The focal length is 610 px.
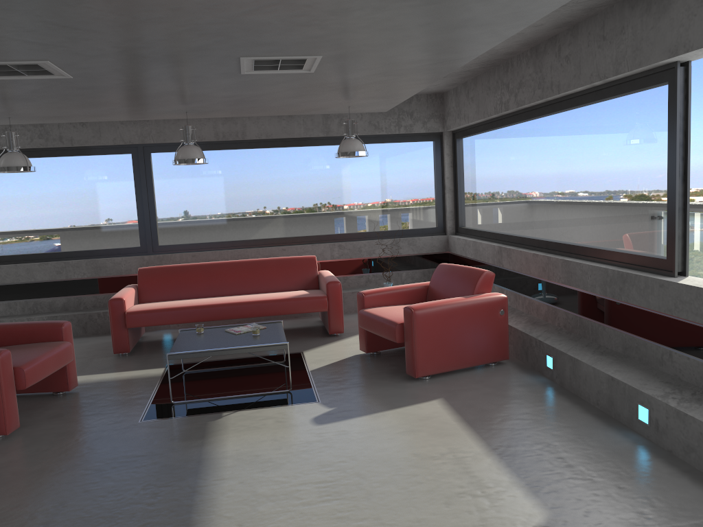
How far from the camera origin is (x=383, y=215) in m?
8.87

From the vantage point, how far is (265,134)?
27.3 feet

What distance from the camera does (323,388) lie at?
531 cm

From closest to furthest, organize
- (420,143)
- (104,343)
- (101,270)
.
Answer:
1. (104,343)
2. (101,270)
3. (420,143)

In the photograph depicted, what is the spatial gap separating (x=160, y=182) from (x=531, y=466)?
6.38 m

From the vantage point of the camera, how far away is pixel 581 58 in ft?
16.7

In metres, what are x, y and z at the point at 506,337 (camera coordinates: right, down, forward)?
(1.45, 0.69, 5.69)

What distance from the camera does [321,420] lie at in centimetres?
458

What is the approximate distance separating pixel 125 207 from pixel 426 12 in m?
6.09

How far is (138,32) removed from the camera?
339 cm

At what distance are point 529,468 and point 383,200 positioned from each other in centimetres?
566

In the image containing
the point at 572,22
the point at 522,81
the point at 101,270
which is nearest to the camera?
the point at 572,22

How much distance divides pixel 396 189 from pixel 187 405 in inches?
191

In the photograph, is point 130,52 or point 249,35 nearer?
point 249,35

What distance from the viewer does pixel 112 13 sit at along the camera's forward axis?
3022mm

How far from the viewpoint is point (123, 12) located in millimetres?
3008

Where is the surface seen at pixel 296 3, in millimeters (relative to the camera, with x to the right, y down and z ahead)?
(-270, -1290, 3015)

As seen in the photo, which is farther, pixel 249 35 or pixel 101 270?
pixel 101 270

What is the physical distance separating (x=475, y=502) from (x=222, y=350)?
2.60 m

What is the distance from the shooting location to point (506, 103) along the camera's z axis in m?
6.61

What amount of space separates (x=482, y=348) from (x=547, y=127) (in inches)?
92.4

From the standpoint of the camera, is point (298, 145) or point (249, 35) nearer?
point (249, 35)

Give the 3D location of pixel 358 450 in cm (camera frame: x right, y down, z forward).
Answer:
(4, 123, 401)
